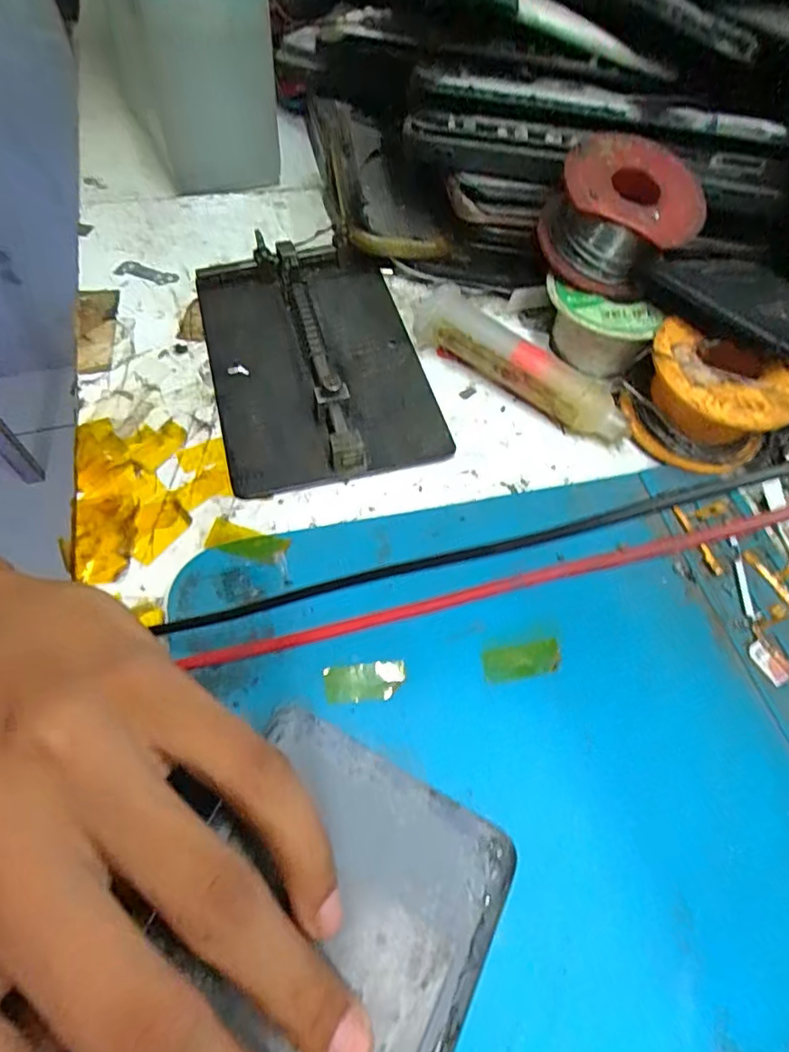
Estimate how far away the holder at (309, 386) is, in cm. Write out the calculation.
Edges: (286, 242), (336, 482)
Actual size ≈ 9.4 cm
Apparent size = √((336 − 286)² + (482 − 242)²) = 245 px
Focal length ≈ 570 px
Distance from the camera = focal length × actual size ÷ apparent size = 570 × 9.4 ÷ 245 = 21.9 cm
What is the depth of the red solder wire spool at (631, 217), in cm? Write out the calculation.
Edges: (656, 143), (588, 292)
Actual size ≈ 6.1 cm
Apparent size = √((656 − 588)² + (292 − 143)²) = 164 px
Distance from the camera = focal length × actual size ÷ apparent size = 570 × 6.1 ÷ 164 = 21.2 cm
